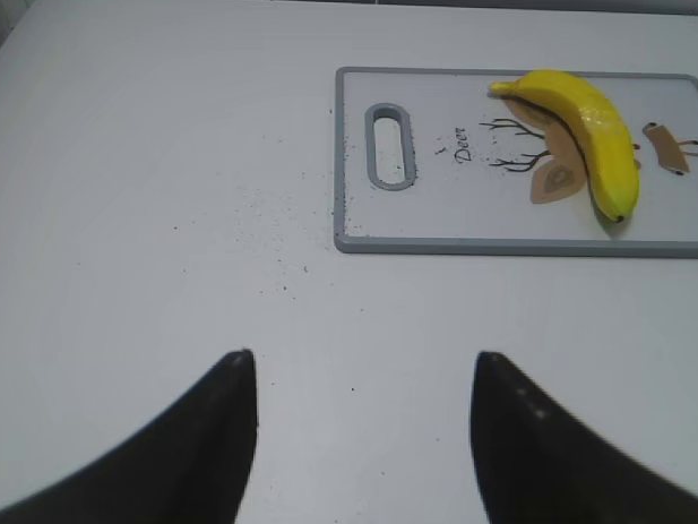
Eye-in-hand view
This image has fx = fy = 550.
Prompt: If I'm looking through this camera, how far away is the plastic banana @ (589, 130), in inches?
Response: ~17.7 inches

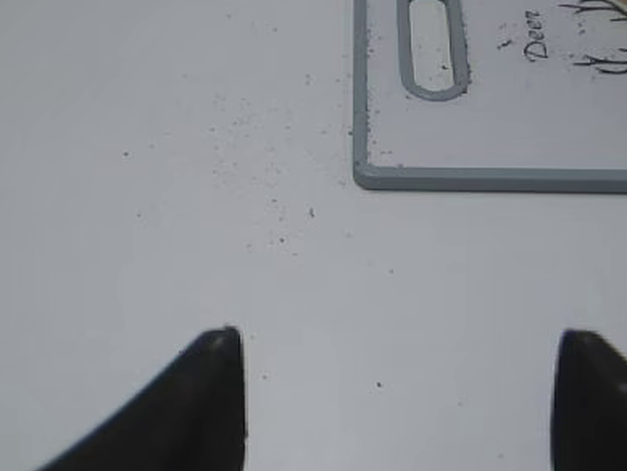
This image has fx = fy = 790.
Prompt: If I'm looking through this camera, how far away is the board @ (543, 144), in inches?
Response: ~16.4 inches

